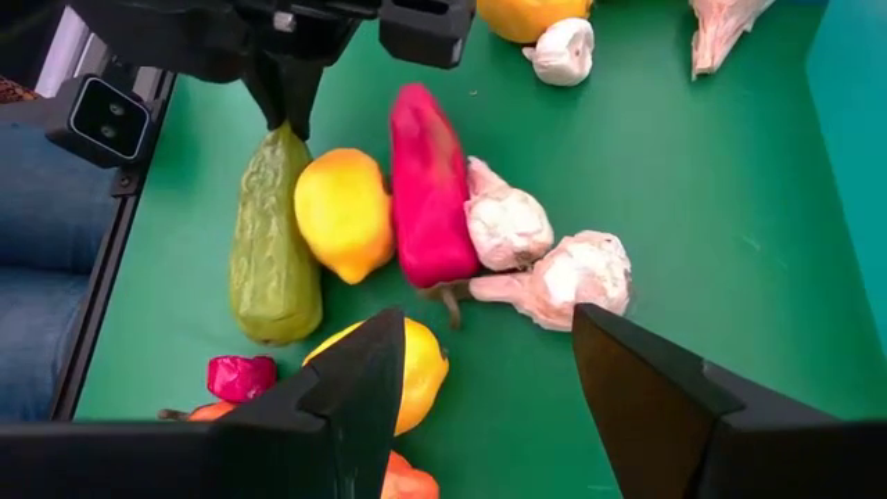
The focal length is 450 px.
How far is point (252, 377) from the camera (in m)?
0.22
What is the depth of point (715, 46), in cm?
21.6
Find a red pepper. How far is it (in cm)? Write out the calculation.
Position in the image: (430, 180)
Opposite edges: (393, 189), (466, 179)
Size in pixels = √((466 - 393)² + (189 - 179)²) = 74 px
Physical size ≈ 3.5 cm
Distance = focal length × physical size / size in pixels = 450 × 3.5 / 74 = 21.3 cm
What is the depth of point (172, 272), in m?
0.28
